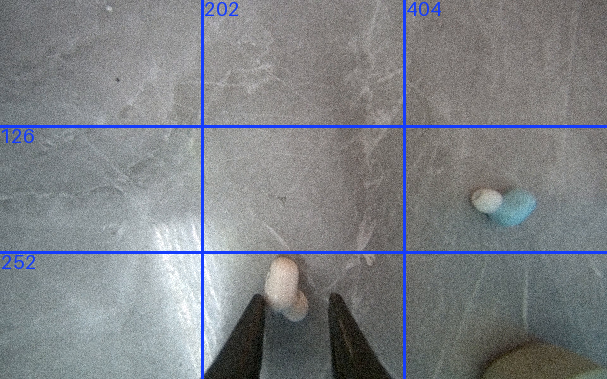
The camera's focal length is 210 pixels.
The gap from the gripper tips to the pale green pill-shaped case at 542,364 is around 5 inches.
